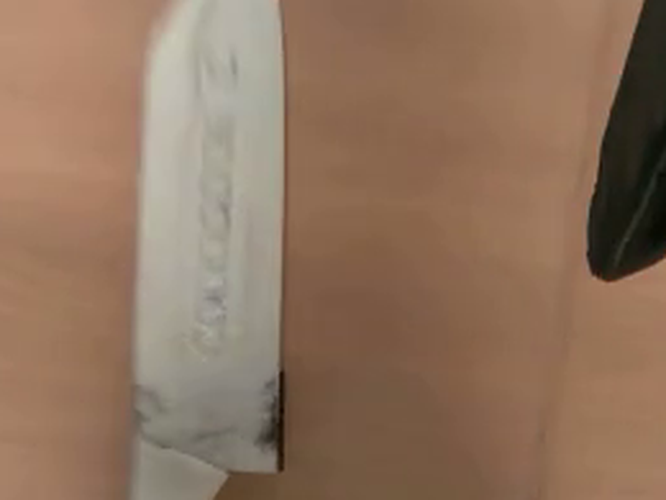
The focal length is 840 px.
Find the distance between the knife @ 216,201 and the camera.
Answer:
26.0 centimeters.
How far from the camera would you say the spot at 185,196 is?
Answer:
26.0 centimeters.
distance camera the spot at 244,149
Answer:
26.0 centimeters.
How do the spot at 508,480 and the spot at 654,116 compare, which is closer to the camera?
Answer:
The spot at 654,116.
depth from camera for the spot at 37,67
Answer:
26.9 centimeters.
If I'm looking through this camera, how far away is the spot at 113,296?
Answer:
27.7 centimeters.
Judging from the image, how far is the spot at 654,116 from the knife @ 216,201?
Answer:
17.6 centimeters.
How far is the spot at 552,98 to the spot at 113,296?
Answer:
15.7 centimeters.
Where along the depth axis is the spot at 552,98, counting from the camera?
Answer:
26.5 centimeters.
